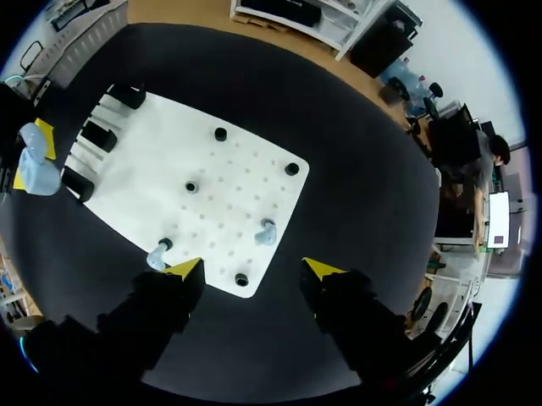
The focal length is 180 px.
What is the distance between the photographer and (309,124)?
0.674ft

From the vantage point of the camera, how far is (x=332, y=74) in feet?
0.755

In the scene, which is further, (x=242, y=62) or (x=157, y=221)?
(x=242, y=62)

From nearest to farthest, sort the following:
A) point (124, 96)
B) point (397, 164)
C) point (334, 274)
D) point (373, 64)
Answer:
point (334, 274), point (124, 96), point (397, 164), point (373, 64)

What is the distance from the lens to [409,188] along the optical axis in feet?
0.779

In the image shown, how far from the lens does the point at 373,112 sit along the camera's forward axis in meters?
0.238

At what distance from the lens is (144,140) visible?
15.9 centimetres

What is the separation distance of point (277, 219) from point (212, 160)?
0.088 metres

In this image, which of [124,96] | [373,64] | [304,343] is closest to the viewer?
[124,96]

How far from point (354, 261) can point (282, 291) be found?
102 mm

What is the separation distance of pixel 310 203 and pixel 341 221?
0.049m

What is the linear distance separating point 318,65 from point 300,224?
0.259m

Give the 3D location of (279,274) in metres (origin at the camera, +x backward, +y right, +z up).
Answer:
(-0.179, 0.021, -0.082)

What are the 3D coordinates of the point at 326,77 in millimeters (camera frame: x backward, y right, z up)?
(-226, 107, 193)

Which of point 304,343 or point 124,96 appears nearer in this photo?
point 124,96

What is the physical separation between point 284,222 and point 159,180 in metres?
0.134

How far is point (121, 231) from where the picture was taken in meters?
0.146

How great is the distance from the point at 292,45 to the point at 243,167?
168.1cm

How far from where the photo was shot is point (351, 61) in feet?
4.149

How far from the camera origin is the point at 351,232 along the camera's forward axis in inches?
7.94

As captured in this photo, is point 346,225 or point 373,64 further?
point 373,64

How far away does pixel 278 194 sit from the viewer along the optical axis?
18.2 cm

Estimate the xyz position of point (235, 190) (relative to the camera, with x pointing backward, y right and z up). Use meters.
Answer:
(-0.174, -0.024, 0.007)
